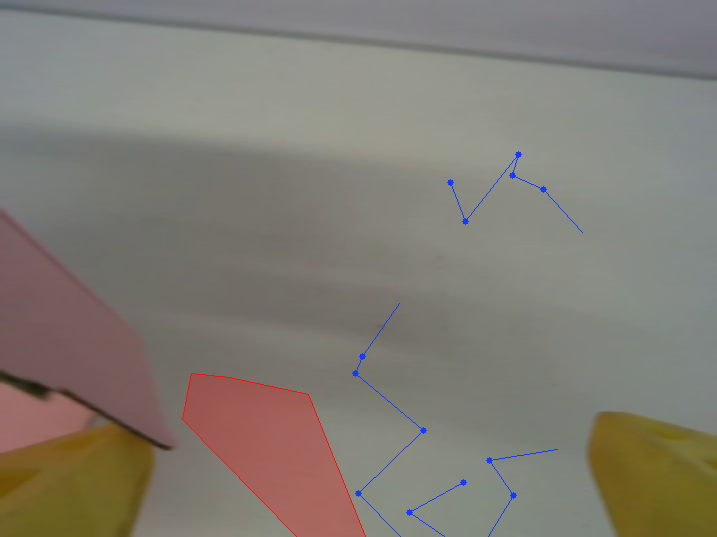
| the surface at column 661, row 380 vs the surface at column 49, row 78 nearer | the surface at column 661, row 380 |
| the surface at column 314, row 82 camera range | 44 cm |
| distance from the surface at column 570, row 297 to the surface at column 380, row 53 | 32 cm |
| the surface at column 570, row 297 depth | 32 cm |
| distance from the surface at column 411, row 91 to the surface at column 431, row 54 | 6 cm |
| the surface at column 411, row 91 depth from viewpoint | 43 cm |
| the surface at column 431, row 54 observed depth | 46 cm |
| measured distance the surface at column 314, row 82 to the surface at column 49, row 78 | 27 cm |
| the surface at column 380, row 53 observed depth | 46 cm |
